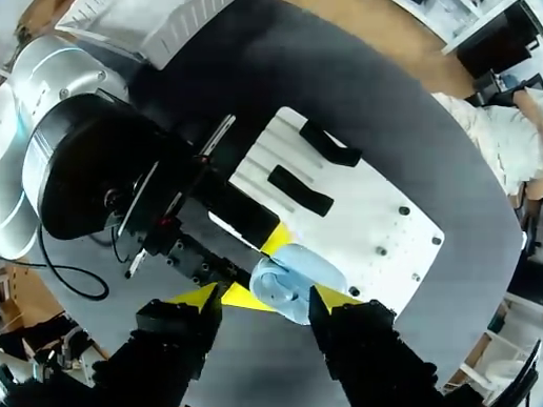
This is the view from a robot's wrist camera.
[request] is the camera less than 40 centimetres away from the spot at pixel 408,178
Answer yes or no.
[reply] Yes
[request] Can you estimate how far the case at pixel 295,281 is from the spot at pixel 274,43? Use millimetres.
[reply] Around 299 millimetres
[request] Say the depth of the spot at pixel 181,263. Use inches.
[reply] Around 5.1 inches
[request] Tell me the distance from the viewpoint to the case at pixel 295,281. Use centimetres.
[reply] Around 11.8 centimetres
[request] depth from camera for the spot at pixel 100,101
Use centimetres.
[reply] Around 6.7 centimetres
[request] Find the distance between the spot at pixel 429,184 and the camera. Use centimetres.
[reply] Around 26.3 centimetres
